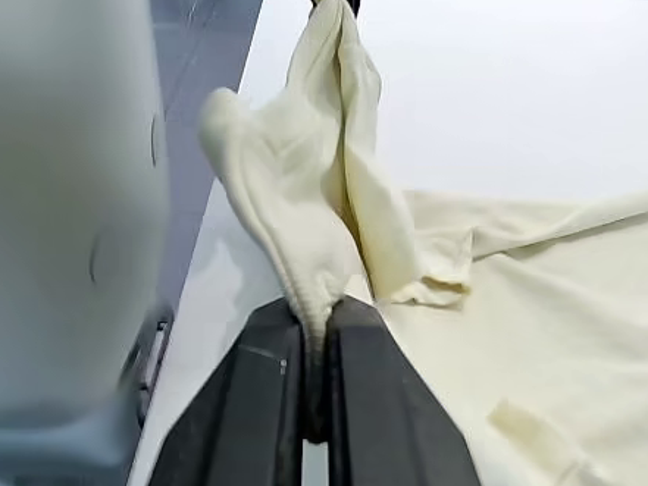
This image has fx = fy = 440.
farther from camera: the surface at [603, 240] or the surface at [510, 363]?
Answer: surface at [603, 240]
What's the depth of the surface at [91, 49] in this frame? [millimetres] No need to be exact. Digits only.
Answer: 120
What's the distance from my viewpoint to the surface at [429, 300]? [millimetres] No need to be exact. Digits only.
Answer: 238
